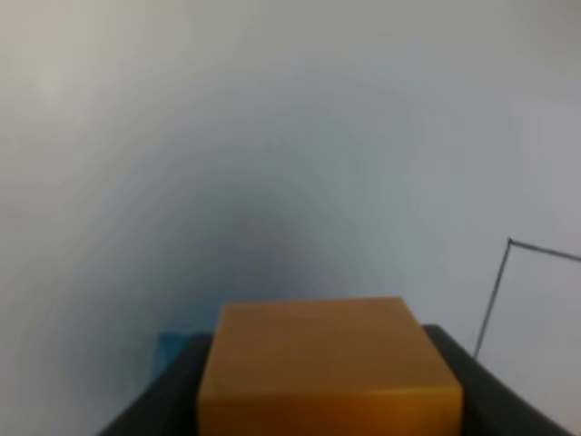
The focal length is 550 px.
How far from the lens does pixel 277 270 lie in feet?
0.958

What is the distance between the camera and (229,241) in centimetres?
28.0

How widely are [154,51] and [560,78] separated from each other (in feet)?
0.771

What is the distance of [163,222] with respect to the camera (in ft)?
0.877

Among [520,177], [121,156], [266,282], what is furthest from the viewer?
[520,177]

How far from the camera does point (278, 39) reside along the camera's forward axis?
26.9 cm

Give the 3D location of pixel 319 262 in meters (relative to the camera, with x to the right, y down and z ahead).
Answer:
(0.014, 0.024, 0.300)

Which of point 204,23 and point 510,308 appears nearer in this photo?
point 204,23

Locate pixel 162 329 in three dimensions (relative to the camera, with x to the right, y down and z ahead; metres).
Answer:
(-0.064, 0.055, 0.276)

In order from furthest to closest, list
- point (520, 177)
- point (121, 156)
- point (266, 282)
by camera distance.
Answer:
point (520, 177), point (266, 282), point (121, 156)

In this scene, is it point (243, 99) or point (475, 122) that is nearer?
point (243, 99)

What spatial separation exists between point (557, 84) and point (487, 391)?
277 millimetres

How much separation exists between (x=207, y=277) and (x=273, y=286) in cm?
3.6

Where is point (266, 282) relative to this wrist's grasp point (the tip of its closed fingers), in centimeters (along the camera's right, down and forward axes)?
(-1.6, 0.4, 17.1)

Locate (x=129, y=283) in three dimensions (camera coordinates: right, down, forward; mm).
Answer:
(-78, 31, 267)

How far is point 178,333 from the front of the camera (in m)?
0.279

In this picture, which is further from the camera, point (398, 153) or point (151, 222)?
point (398, 153)

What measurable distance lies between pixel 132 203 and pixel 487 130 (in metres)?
0.201

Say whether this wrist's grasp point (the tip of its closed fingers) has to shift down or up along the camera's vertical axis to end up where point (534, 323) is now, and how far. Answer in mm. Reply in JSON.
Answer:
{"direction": "down", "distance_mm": 38}

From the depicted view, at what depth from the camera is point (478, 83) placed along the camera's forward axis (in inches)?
12.32

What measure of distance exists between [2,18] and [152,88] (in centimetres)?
6.5

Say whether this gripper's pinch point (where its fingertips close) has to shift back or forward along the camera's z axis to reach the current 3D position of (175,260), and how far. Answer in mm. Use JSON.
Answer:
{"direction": "forward", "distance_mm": 152}

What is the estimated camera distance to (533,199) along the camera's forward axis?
13.44 inches

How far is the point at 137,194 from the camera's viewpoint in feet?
0.854

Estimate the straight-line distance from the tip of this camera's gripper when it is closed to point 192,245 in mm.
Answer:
163

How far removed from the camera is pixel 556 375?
93mm
